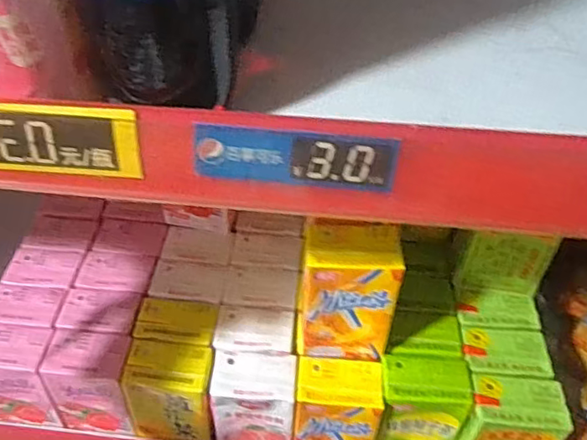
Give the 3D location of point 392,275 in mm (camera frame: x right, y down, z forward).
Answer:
(63, 37, 384)

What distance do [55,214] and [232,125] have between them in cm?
38.0

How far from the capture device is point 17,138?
234 millimetres

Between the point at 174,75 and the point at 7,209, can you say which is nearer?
the point at 174,75

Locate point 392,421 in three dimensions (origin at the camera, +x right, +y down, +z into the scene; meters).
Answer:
(0.077, 0.160, 0.459)

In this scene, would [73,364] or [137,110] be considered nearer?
[137,110]

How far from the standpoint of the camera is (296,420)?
1.455ft

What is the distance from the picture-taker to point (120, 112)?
0.738 feet

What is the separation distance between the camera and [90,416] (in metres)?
0.477

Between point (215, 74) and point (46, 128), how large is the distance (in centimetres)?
7.4

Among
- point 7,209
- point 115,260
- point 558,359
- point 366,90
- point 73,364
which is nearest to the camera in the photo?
point 366,90

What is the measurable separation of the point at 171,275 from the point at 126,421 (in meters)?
0.130

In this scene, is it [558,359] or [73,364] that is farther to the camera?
[558,359]

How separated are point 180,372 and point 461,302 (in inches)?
9.51

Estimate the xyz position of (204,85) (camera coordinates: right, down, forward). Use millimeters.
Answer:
(-39, -57, 246)

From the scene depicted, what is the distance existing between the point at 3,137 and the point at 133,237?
0.301m

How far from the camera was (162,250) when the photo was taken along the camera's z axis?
52.0cm

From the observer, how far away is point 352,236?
404mm

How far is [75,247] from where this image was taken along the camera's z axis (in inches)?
20.46

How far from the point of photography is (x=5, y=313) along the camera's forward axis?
0.462 metres

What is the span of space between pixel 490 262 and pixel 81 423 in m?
0.373

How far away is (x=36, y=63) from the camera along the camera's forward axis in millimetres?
226

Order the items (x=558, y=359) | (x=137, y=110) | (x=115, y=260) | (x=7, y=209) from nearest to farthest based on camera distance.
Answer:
(x=137, y=110), (x=115, y=260), (x=558, y=359), (x=7, y=209)
